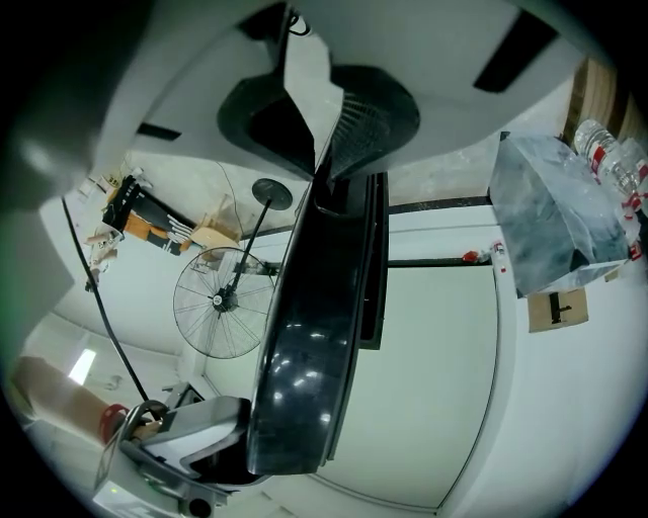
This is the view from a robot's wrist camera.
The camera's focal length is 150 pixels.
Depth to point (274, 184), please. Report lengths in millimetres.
1262 mm.
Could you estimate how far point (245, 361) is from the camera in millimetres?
1548 mm.
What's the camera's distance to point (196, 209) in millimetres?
1876 mm.
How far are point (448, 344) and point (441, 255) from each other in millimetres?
688 mm.
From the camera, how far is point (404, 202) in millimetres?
1191 mm.
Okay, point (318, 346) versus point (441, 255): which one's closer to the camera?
Point (318, 346).
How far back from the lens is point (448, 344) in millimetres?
794 mm.
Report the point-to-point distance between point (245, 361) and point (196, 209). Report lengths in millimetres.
2264 mm.
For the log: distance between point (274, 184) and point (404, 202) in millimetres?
1151 mm.
